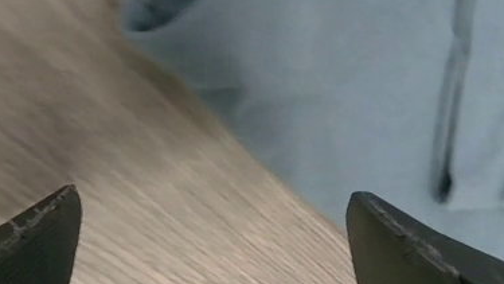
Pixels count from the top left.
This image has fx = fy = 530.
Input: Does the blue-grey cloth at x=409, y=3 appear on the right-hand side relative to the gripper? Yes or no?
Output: yes
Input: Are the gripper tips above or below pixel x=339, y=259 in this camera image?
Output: In the camera image, the gripper tips are above pixel x=339, y=259.
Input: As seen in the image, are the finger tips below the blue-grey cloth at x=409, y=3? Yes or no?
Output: Yes.
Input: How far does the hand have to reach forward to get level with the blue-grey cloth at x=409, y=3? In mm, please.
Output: The blue-grey cloth at x=409, y=3 is 84 mm ahead.
